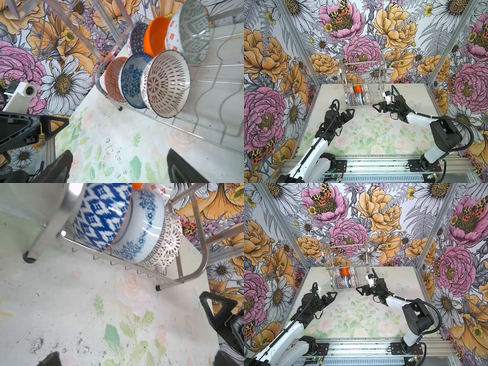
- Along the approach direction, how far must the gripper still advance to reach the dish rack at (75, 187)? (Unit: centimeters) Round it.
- 10 centimetres
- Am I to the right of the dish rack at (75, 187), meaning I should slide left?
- yes
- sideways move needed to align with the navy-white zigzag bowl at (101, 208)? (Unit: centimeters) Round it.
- left by 4 centimetres
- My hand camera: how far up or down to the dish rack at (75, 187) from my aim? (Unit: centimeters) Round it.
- up by 9 centimetres
